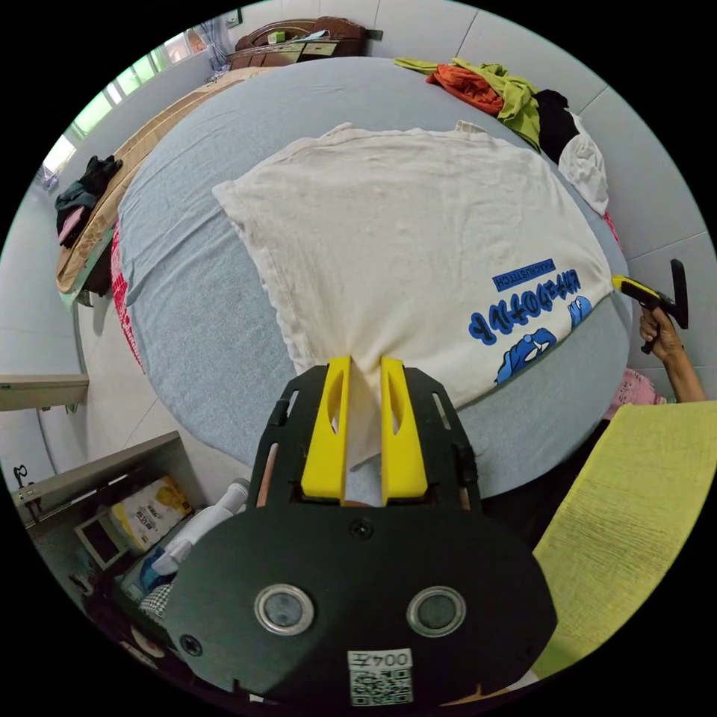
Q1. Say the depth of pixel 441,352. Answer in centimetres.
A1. 20.5 centimetres

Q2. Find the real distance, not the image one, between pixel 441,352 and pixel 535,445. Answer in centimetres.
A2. 20.8 centimetres

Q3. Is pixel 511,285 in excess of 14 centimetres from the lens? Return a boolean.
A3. True

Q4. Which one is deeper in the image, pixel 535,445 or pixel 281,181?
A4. Pixel 535,445

